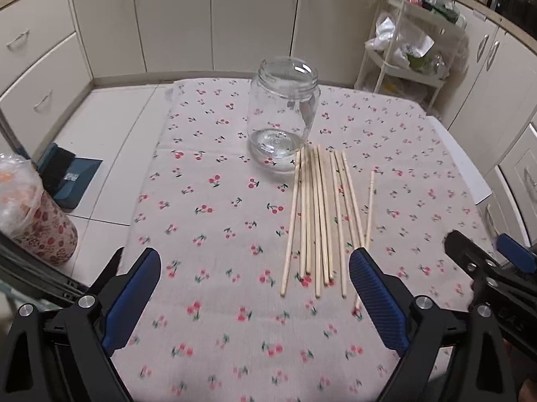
farther target (the chopstick at pixel x=296, y=176, the jar) = chopstick
object width the jar (cm) = 8
measured depth of the cherry-print cloth at pixel x=216, y=345 (cm) = 18
real distance the jar at pixel x=285, y=89 to the cherry-print cloth at pixel x=216, y=345 (cm) = 26
